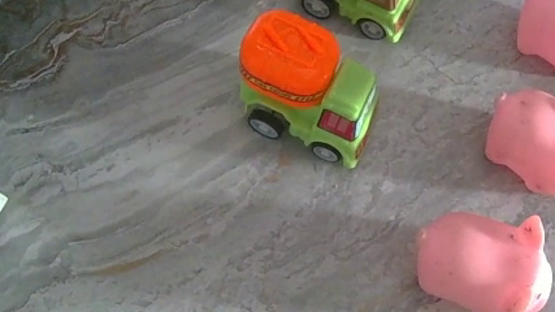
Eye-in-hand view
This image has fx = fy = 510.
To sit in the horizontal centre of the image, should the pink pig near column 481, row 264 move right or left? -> left
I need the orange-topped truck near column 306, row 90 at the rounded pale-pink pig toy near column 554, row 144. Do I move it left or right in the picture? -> right
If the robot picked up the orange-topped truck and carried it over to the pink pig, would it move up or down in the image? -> down
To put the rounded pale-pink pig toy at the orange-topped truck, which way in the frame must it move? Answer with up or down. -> up
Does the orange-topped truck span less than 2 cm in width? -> No.
